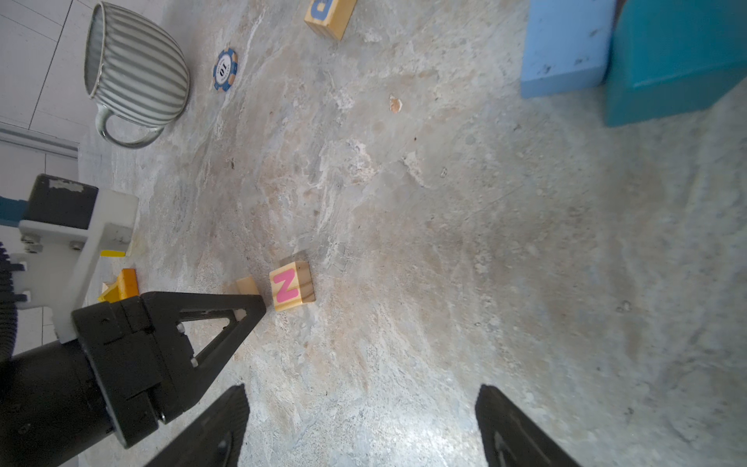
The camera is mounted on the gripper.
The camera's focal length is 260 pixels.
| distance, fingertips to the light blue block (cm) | 15.6 |
